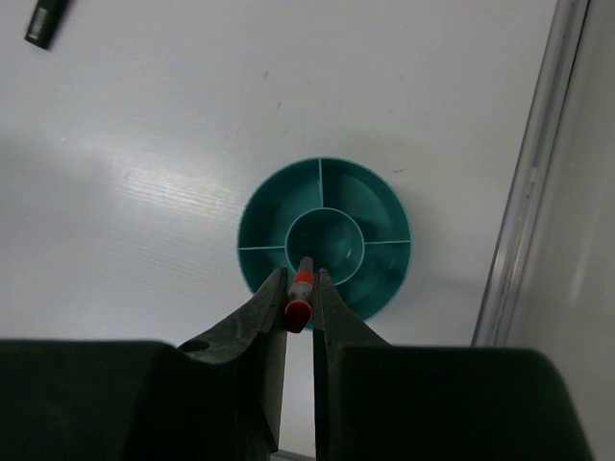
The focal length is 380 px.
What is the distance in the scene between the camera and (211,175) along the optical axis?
1.353 feet

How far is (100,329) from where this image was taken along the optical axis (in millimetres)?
417

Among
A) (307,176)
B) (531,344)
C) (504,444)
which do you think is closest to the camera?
(504,444)

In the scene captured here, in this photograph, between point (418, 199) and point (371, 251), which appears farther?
point (418, 199)

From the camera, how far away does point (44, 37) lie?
40.3 centimetres

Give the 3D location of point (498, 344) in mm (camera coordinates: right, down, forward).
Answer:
(202, 129, 416)

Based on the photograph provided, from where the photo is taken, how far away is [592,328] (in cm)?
32.4

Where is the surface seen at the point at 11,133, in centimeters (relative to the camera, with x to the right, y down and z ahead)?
(-33.8, -10.5, 41.4)

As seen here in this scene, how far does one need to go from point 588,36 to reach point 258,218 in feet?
1.404

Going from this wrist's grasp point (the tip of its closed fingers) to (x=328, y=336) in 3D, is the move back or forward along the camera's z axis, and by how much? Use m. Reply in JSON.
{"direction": "back", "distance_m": 0.068}

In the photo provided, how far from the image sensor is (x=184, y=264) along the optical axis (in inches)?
16.30

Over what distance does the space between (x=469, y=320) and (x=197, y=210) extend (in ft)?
1.055

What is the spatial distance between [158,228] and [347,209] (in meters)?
0.208

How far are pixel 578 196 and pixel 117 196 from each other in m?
0.492

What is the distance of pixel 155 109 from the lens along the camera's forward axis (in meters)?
0.412

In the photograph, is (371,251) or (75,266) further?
(75,266)

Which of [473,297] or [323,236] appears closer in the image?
[323,236]

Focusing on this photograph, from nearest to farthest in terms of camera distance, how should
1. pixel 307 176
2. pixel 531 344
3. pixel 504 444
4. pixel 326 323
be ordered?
pixel 504 444
pixel 326 323
pixel 307 176
pixel 531 344

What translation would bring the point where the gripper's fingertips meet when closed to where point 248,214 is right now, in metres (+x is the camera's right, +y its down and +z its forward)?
(-0.052, -0.030, 0.176)

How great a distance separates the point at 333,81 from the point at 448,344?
1.030ft

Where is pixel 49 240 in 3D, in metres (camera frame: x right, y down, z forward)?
(-0.297, 0.014, 0.415)

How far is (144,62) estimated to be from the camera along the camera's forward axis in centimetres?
41.1

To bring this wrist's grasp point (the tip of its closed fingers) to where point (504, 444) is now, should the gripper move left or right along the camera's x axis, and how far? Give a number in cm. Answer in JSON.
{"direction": "right", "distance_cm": 2.0}

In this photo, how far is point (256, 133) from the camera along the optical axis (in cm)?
41.1

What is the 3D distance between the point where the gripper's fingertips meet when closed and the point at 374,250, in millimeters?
208

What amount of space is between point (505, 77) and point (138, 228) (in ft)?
1.426

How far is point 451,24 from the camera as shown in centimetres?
40.7
